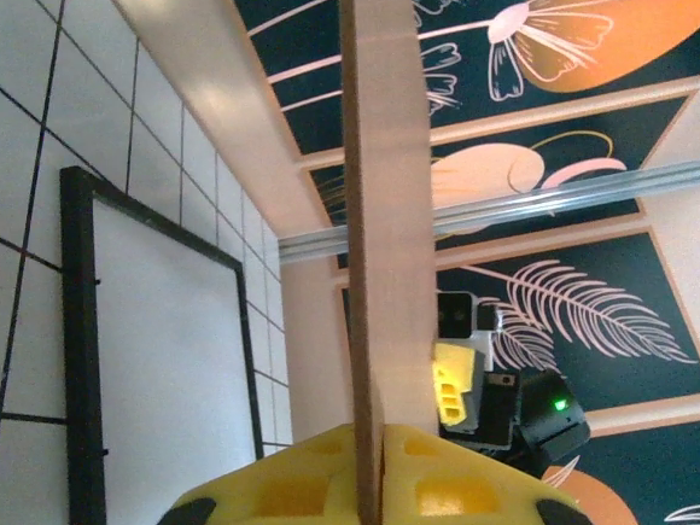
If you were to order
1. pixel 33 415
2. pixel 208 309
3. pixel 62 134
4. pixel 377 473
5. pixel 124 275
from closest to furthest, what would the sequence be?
pixel 377 473 < pixel 33 415 < pixel 62 134 < pixel 124 275 < pixel 208 309

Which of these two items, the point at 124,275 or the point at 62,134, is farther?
the point at 124,275

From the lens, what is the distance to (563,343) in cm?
85.9

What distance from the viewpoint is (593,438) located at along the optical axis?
78.2 cm

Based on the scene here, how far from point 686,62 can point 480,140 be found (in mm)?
295

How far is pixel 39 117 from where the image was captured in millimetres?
341

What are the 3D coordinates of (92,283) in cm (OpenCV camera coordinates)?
(-18.7, 1.5, 34.8)

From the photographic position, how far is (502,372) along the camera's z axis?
1.250 feet

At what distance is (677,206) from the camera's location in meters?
0.917

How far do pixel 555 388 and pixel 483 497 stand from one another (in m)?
0.397

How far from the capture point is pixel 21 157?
1.038 ft

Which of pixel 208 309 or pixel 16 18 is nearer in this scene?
pixel 16 18

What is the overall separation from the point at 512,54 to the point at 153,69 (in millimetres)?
436

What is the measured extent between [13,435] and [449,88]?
1.988 ft

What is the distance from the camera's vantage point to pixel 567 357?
0.848m

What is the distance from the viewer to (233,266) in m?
0.668

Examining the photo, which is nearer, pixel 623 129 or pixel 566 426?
pixel 566 426

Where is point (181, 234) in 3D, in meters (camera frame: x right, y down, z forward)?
(-0.182, -0.030, 0.521)

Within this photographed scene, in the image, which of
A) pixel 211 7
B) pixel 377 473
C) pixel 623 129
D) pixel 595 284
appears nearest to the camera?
pixel 377 473

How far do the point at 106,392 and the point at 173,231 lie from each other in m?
0.196

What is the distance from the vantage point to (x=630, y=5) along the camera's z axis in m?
0.560

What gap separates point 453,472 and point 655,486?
88.2 cm

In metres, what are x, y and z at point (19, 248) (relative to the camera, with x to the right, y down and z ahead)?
(-0.206, -0.009, 0.301)
